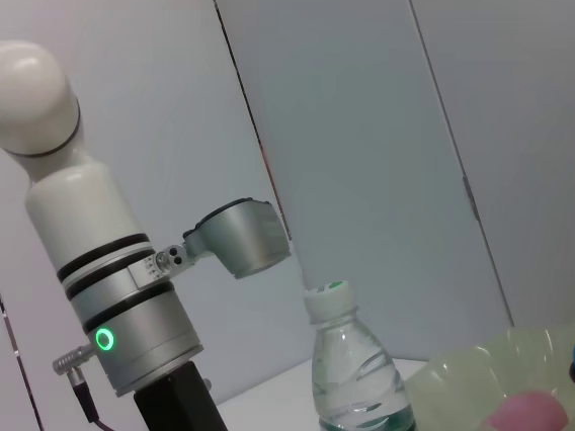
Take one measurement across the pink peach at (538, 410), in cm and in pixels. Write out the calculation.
Real size ≈ 4.9 cm
Opposite edges: (495, 410), (565, 410)
Apparent size = 565 − 495 = 70 px
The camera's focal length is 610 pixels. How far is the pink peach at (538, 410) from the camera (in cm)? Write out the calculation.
Depth = focal length × real size / apparent size = 610 × 4.9 / 70 = 42.7 cm
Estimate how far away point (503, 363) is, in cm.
57.2
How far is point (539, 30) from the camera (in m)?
0.52
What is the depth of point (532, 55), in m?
0.53
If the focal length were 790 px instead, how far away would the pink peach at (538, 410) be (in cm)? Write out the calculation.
Depth = focal length × real size / apparent size = 790 × 4.9 / 70 = 55.3 cm
